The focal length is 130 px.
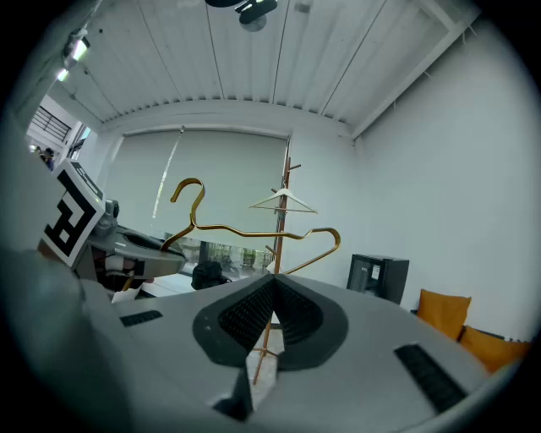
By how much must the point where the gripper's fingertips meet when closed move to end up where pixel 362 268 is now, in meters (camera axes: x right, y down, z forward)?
(0.795, 0.434, 0.842)

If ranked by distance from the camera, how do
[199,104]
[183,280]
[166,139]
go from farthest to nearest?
[166,139] → [199,104] → [183,280]

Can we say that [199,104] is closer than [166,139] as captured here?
Yes

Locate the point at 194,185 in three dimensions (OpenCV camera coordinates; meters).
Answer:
(-1.079, -0.385, 1.581)

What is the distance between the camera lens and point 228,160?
65.94 inches

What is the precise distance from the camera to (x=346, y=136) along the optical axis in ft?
5.50

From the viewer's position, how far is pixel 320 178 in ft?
5.12

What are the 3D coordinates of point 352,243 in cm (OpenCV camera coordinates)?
(101.9, 38.2, 148.1)

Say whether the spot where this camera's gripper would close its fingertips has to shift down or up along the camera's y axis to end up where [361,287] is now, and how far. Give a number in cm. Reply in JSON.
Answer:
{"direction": "down", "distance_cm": 59.2}

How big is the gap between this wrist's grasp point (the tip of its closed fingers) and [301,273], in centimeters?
144.3

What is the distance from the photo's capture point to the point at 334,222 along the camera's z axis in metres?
1.49

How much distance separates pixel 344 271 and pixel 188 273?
206.4 centimetres

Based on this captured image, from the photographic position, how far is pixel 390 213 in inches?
43.09

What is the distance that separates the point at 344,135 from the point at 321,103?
23.99 inches

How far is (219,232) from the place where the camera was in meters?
1.54

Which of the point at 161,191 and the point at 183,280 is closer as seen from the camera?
the point at 183,280

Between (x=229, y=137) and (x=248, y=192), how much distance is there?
0.95 metres

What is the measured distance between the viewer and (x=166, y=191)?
60.09 inches

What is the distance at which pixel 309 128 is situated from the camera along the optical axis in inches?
65.51

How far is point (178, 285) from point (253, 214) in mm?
1292

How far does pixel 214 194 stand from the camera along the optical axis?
1592 millimetres

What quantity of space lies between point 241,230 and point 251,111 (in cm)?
168.4

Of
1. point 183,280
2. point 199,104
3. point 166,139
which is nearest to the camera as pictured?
point 183,280

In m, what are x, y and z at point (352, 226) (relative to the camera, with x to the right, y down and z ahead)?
(1.029, 0.165, 1.513)

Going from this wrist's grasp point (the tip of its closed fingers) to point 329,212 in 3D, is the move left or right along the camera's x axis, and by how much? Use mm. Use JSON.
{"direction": "right", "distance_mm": 698}

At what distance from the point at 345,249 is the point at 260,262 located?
1.10 metres
